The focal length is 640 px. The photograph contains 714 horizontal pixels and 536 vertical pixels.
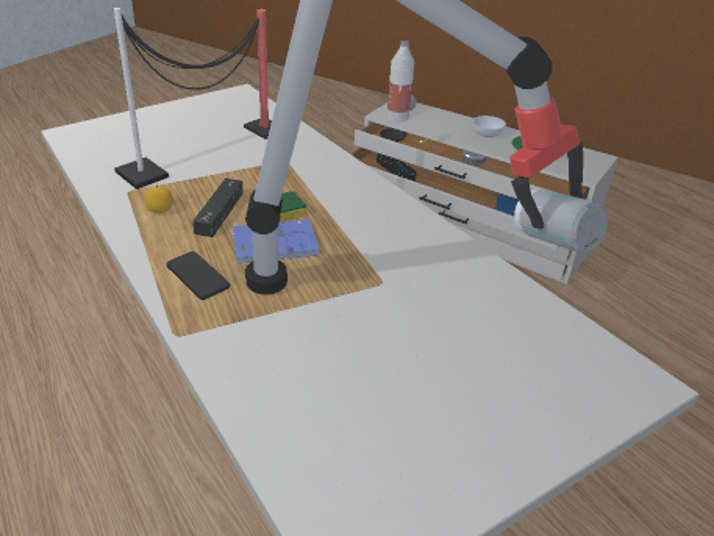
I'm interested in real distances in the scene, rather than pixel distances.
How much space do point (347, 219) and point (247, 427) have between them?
600 millimetres

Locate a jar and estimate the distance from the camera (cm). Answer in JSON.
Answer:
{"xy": [564, 221], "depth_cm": 112.0}

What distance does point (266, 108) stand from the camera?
174.2cm

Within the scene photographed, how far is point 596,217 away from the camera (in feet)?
3.70

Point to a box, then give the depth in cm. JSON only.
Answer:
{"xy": [217, 208], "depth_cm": 139.1}

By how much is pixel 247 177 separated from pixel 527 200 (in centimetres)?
73.6

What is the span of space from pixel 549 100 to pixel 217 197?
0.73 meters

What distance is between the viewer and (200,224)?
4.429 feet

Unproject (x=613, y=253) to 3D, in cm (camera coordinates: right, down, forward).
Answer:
(97.2, -6.7, 264.6)

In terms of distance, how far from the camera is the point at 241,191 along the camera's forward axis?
1.50 metres

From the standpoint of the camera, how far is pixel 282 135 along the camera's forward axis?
103.7 centimetres

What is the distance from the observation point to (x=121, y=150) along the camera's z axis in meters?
1.66

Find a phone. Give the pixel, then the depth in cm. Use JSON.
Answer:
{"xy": [197, 275], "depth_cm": 124.8}

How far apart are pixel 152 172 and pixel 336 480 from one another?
3.095 ft

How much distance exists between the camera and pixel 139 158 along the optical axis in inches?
60.04

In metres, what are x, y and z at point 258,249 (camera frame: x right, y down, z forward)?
(-0.184, -0.036, 1.182)

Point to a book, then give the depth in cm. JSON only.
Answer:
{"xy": [291, 241], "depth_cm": 134.9}

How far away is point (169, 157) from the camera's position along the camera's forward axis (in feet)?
5.40
